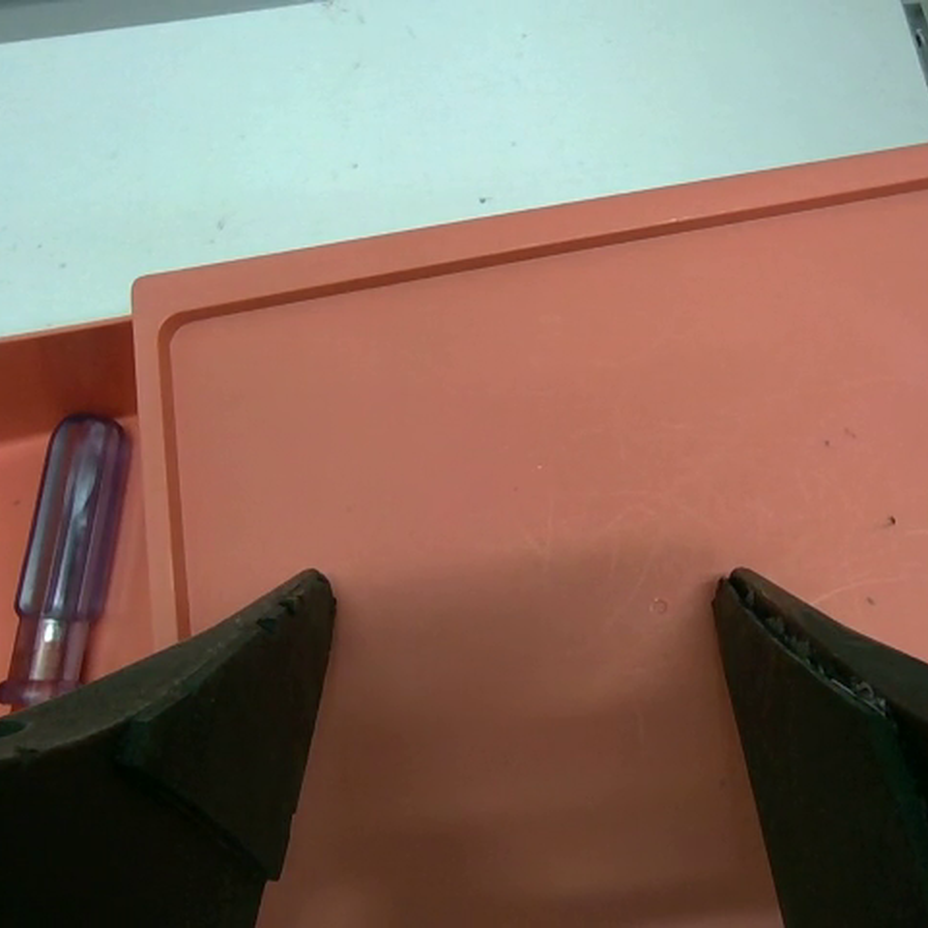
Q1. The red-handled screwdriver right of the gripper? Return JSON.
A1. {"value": false}

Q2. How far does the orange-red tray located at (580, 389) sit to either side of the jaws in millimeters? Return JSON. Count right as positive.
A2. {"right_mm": 12}

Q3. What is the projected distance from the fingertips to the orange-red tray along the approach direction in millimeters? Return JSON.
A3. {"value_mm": 36}

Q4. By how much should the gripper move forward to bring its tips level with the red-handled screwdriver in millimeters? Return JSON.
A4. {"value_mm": 43}

